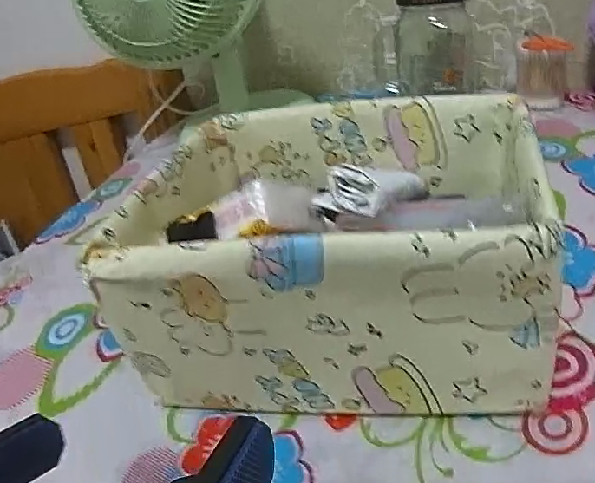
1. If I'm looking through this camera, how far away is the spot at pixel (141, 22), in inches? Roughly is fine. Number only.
19
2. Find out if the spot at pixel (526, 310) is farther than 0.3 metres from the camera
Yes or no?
no
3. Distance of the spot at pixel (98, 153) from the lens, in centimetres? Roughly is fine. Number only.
84
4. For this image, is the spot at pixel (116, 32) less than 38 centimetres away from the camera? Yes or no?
no
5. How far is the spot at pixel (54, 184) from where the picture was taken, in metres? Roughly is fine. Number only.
0.92
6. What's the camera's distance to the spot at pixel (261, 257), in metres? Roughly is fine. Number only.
0.19
